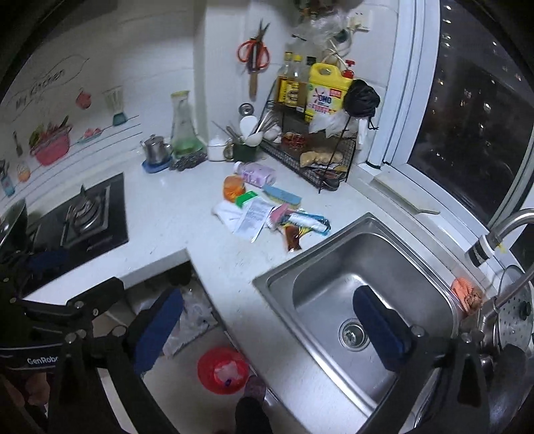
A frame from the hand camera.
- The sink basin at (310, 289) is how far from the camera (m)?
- approx. 0.477 m
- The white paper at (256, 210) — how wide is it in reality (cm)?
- approx. 5.9 cm
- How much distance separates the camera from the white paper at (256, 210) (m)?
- approx. 0.477 m
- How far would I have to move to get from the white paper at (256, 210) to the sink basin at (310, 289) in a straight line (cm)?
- approx. 23.5 cm
